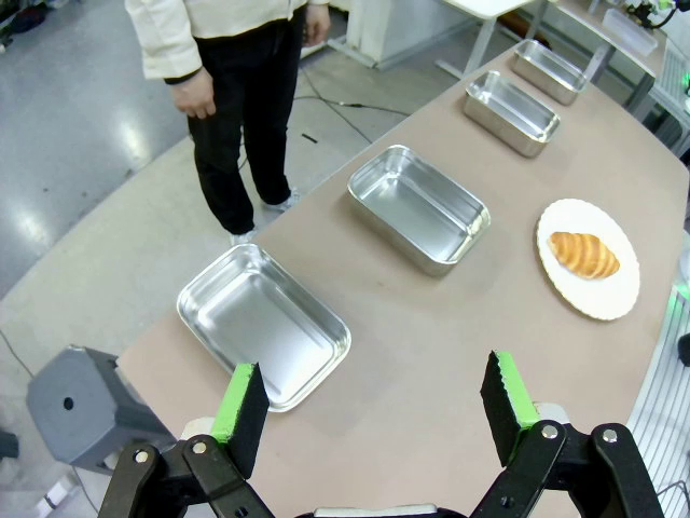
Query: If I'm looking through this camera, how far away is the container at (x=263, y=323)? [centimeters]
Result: about 47.9 cm
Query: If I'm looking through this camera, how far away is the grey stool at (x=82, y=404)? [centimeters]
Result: about 53.3 cm
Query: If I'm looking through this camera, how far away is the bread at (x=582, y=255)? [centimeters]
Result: about 53.9 cm
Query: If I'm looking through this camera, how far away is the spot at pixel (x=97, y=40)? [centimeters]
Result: about 207.5 cm
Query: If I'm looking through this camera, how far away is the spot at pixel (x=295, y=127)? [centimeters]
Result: about 180.8 cm
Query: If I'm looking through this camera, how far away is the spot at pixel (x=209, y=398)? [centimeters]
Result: about 42.9 cm
